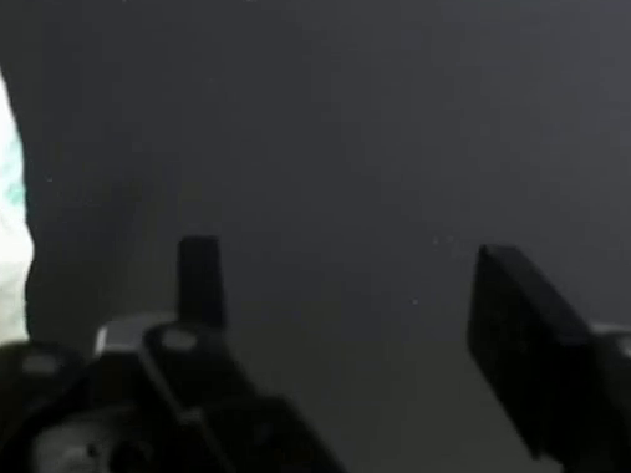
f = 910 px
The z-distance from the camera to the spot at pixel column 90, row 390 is 12.0 cm.
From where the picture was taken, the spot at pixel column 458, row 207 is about 27.7 cm away.
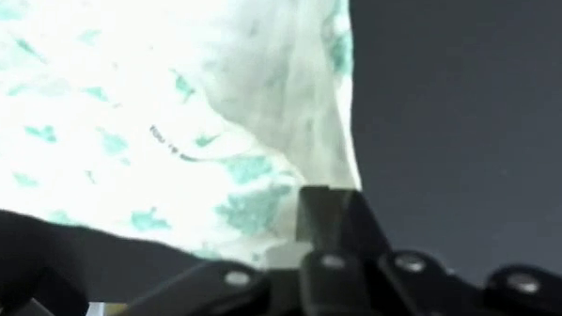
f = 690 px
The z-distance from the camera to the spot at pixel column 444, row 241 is 46.8 cm.
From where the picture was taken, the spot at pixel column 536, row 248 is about 47.1 cm away.
